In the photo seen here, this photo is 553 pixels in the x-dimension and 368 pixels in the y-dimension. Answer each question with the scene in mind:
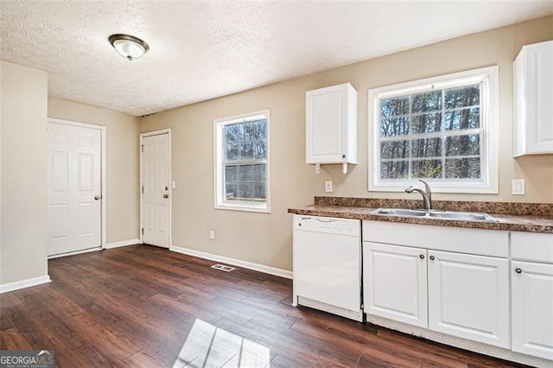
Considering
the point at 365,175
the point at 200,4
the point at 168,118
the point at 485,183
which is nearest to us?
the point at 200,4

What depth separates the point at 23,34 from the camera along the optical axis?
90.6 inches

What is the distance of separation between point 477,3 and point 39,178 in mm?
4526

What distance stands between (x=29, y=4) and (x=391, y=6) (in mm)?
2630

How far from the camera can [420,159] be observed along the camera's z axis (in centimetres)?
255

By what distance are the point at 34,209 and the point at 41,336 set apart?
5.48ft

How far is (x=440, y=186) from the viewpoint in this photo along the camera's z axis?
94.2 inches

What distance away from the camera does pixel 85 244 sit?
14.2 feet

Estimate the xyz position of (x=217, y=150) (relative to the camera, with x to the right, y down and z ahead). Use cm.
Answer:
(-89, -50, 397)

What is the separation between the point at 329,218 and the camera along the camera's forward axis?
7.50 feet

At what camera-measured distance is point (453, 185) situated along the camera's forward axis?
2342 mm

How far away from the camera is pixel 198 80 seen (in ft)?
10.8

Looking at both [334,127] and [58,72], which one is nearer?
[334,127]

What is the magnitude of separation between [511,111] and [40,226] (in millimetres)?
4870

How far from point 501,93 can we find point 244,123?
2.82 meters

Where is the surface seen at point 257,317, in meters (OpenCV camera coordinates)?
(-0.17, 1.16, 2.28)

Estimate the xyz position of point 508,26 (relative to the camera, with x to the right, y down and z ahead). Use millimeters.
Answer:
(1883, -1280, 2133)

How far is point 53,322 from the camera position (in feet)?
7.18

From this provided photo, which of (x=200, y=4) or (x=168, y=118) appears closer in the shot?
(x=200, y=4)

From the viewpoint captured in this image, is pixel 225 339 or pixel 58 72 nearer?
pixel 225 339

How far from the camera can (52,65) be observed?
9.48 feet

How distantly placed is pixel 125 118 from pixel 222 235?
2973mm

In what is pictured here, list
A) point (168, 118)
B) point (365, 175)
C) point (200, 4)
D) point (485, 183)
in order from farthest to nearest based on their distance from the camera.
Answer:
1. point (168, 118)
2. point (365, 175)
3. point (485, 183)
4. point (200, 4)
